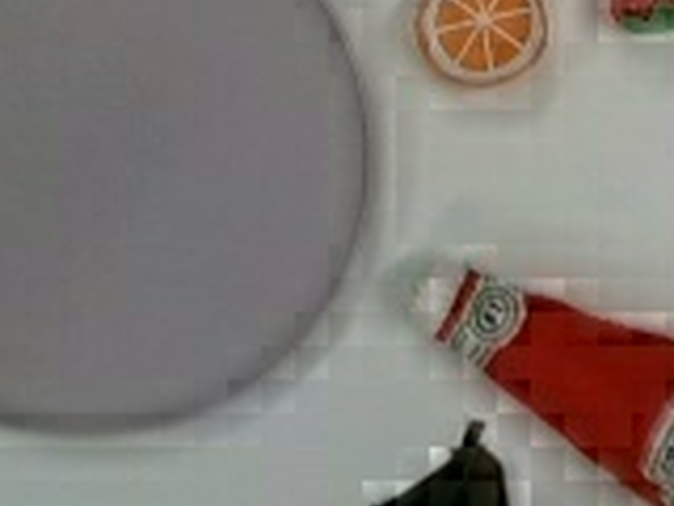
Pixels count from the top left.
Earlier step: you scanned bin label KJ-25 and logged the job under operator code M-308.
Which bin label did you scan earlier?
The bin label you asked about is KJ-25.
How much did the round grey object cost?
Can't tell from the photo.
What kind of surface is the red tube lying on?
The red tube is lying on a white surface.
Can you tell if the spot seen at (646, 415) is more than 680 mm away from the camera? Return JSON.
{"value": false}
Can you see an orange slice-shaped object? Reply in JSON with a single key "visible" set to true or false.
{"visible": true}
